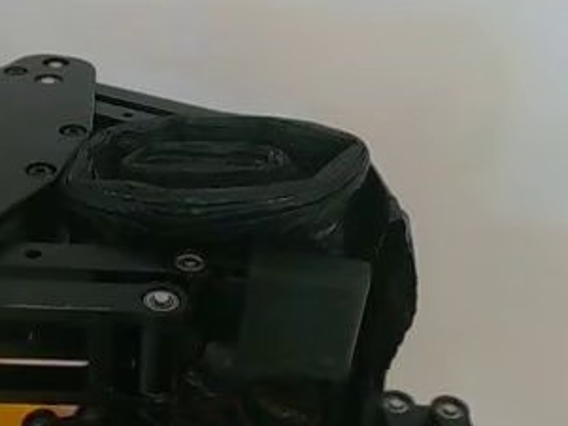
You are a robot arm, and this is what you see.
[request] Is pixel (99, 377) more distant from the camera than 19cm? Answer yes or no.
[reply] no
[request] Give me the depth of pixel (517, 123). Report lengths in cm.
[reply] 25.1cm
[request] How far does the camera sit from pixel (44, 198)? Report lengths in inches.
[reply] 5.2in
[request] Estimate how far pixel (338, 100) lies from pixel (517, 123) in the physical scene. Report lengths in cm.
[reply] 6.1cm
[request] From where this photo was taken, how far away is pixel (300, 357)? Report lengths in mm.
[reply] 130mm
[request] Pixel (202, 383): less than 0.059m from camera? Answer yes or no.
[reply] no
